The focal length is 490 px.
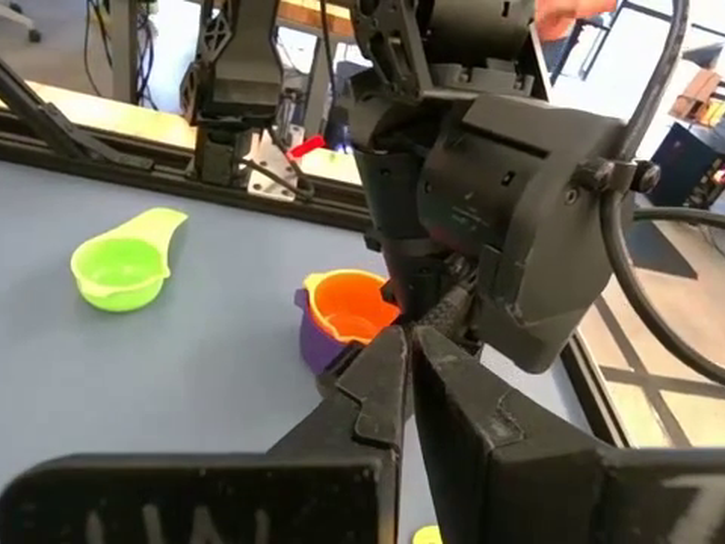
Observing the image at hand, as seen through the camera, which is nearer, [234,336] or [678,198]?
[234,336]

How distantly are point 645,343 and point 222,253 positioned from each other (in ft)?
6.518

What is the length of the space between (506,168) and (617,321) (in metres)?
2.141

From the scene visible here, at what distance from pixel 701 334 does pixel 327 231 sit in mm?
2235

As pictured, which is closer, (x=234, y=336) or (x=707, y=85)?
(x=234, y=336)

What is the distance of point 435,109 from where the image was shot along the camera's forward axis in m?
0.210

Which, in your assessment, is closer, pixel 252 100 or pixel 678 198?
pixel 252 100

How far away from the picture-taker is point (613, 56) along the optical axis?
433.8 centimetres

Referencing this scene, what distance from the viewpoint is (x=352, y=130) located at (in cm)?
23.1

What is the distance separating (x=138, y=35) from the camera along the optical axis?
1.497 metres

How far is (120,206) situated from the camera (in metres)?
0.482

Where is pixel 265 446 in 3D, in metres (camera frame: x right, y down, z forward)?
(-0.065, 0.116, 0.330)

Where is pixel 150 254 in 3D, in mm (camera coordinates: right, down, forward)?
(-172, -14, 402)

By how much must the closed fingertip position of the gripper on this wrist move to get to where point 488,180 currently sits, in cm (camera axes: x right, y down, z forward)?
(3.3, -5.1, 6.7)

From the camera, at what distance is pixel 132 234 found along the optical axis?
1.330 feet

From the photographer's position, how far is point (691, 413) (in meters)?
1.705

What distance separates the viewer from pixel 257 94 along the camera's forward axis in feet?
1.506

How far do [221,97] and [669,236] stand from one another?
122.12 inches

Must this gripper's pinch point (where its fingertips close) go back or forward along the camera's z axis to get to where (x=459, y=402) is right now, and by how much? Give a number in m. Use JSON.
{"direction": "back", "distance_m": 0.038}

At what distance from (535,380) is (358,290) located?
0.183 metres

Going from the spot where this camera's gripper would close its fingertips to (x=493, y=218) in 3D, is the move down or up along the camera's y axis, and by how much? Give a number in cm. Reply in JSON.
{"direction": "up", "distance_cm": 3.7}

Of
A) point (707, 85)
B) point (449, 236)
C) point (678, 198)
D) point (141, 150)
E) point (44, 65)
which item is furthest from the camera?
point (707, 85)

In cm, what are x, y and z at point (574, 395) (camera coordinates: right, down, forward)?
(19.1, 11.1, 43.9)

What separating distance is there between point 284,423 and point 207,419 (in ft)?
0.170

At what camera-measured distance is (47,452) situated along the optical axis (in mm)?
291

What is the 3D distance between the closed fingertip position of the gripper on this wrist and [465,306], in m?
0.153

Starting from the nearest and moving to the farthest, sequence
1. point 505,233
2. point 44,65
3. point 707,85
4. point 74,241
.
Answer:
point 505,233 < point 74,241 < point 44,65 < point 707,85
